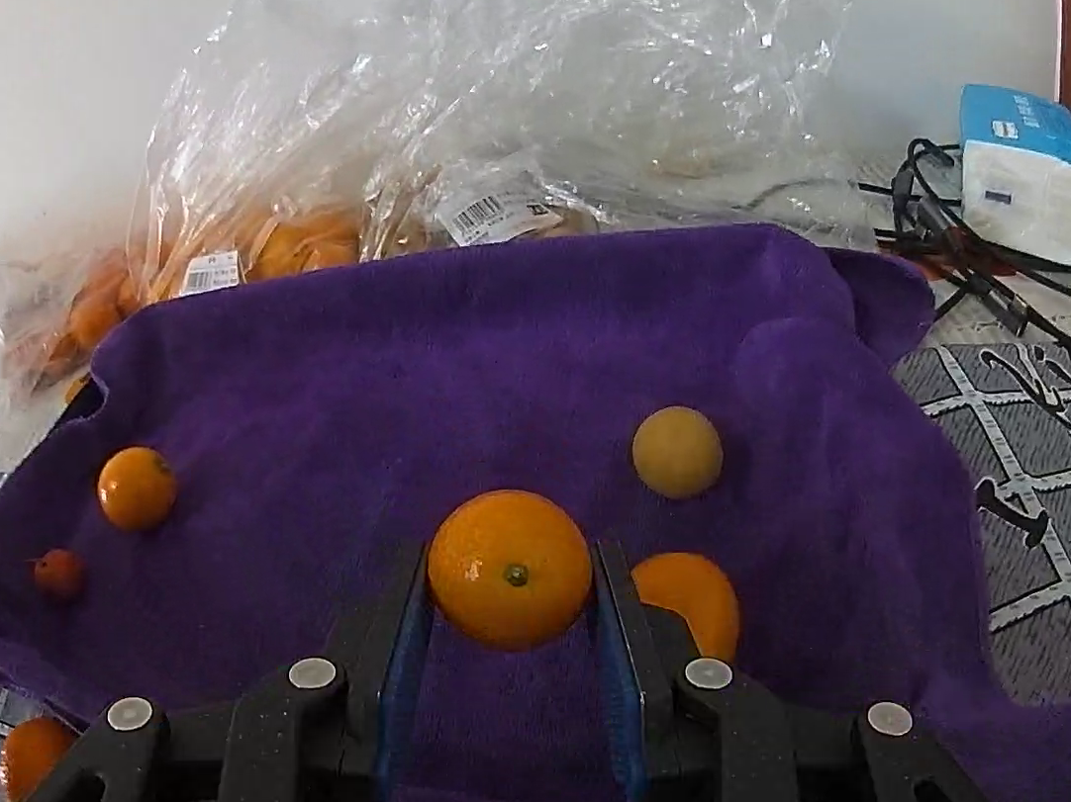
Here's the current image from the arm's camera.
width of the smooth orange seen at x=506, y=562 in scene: 0.028 meters
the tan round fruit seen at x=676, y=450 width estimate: 0.025 meters
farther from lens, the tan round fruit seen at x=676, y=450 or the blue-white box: the blue-white box
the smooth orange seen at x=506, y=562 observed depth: 0.099 meters
